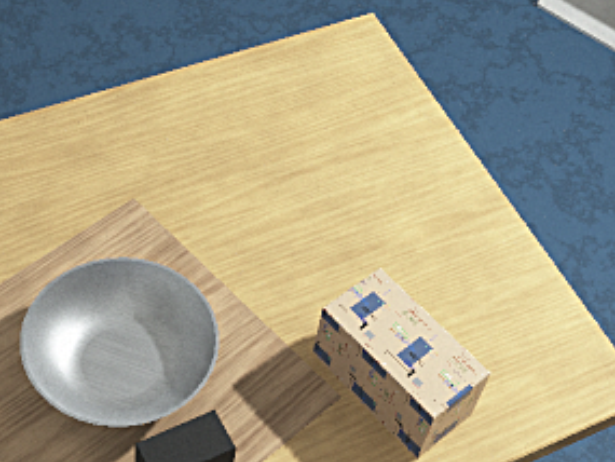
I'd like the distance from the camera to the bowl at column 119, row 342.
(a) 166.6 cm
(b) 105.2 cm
(b)
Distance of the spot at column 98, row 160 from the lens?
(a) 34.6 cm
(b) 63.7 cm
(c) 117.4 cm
(c)
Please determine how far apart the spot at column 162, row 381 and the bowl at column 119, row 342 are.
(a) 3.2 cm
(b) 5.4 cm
(b)
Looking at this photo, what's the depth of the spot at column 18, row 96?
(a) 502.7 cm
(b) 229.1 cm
(b)
